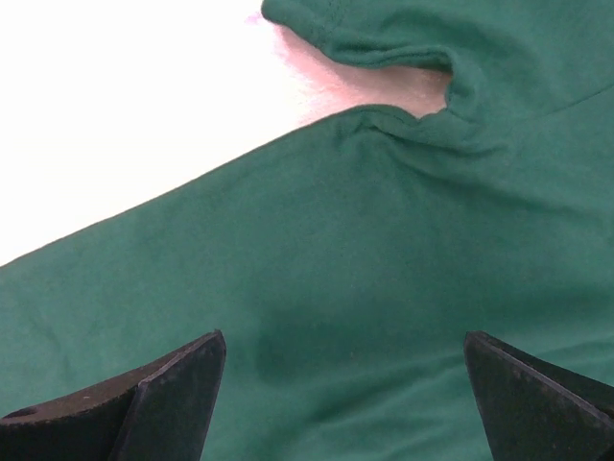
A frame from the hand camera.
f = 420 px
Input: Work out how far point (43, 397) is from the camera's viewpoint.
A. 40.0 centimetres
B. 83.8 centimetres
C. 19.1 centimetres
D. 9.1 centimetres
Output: C
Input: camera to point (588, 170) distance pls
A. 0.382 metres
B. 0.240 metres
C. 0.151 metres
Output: C
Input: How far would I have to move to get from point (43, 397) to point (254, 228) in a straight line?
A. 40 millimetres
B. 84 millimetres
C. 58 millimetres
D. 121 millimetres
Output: D
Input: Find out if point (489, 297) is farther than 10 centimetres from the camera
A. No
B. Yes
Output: B
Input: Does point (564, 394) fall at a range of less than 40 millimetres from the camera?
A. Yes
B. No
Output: B
